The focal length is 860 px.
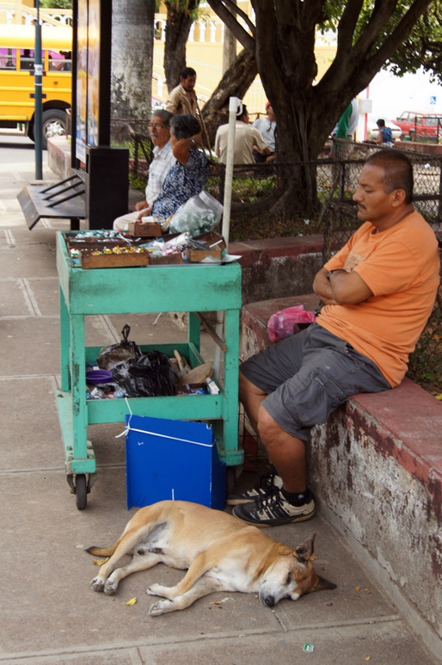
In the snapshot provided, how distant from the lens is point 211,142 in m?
14.6

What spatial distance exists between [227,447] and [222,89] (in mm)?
10600

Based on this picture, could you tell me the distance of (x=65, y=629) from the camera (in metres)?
3.39

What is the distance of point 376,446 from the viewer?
3.76 m

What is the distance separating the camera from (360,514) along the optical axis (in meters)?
3.96

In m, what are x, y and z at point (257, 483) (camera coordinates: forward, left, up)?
(4.56, -0.19, -0.79)

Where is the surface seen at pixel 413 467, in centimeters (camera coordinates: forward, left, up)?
(342, -76, -53)

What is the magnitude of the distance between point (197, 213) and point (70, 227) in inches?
240

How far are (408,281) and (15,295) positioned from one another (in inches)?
190

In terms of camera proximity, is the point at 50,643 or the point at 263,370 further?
the point at 263,370

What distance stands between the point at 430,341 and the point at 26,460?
247 cm

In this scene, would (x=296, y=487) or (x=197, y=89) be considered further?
(x=197, y=89)

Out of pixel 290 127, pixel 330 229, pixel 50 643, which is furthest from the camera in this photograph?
pixel 290 127

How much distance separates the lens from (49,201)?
922 cm

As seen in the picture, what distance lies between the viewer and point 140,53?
41.6ft

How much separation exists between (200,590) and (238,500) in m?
0.87

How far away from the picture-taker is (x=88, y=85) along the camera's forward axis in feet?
29.6

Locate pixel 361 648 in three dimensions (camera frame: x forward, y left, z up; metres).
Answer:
(3.35, -0.54, -1.22)

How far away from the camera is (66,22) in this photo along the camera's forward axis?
25.5m

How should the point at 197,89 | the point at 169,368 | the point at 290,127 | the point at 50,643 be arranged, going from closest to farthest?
the point at 50,643 → the point at 169,368 → the point at 290,127 → the point at 197,89

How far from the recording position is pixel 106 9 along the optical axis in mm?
8097

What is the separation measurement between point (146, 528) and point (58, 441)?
54.2 inches

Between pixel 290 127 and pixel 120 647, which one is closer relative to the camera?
pixel 120 647
